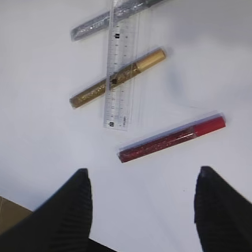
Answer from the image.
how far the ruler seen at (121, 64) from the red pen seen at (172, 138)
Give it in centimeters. 10.1
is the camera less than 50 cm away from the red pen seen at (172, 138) yes
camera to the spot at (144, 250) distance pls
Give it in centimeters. 36.5
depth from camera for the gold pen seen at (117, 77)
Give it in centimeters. 32.1
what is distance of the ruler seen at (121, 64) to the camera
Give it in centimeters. 31.8
